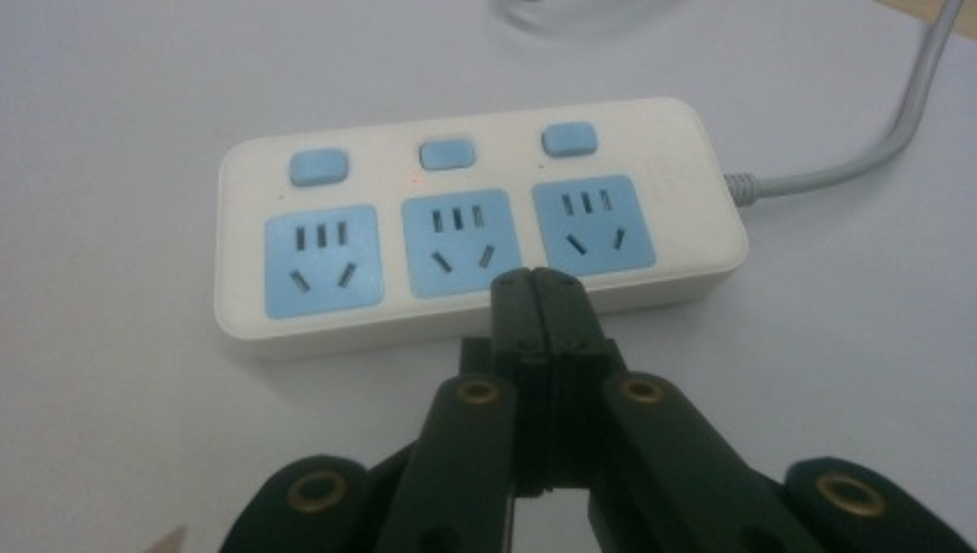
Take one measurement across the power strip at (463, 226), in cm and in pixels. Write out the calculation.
True span ≈ 16.3 cm
Endpoints: (218, 255), (728, 195)
Apparent span = √((728 − 218)² + (255 − 195)²) = 514 px
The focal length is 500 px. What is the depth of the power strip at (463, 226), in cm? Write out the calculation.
Distance from the camera = focal length × true span ÷ apparent span = 500 × 16.3 ÷ 514 = 15.9 cm
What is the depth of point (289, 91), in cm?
21.0
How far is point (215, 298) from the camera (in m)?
0.145
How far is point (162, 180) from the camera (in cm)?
19.1
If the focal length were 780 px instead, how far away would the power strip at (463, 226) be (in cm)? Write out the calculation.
Distance from the camera = focal length × true span ÷ apparent span = 780 × 16.3 ÷ 514 = 24.7 cm
